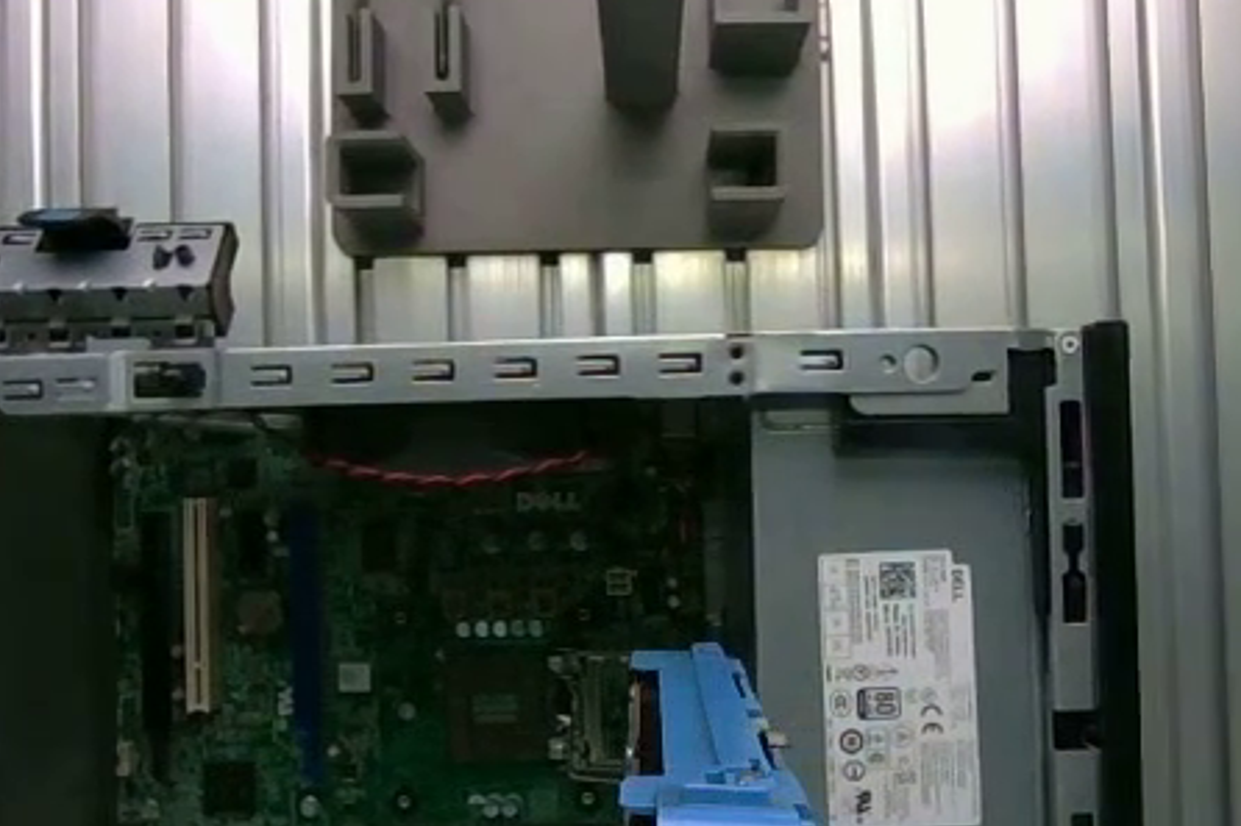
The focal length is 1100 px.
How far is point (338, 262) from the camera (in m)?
0.472
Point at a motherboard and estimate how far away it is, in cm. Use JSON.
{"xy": [377, 649], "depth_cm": 44.9}
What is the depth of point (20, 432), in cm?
37.2
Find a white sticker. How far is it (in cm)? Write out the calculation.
Pixel: (894, 613)
Edge pixels: (826, 693), (976, 687)
Apparent size = sqrt((976 - 826)**2 + (693 - 687)**2) = 150 px
Physical size ~ 4.2 cm
Depth = focal length * physical size / apparent size = 1100 * 4.2 / 150 = 30.8 cm
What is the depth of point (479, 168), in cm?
46.6
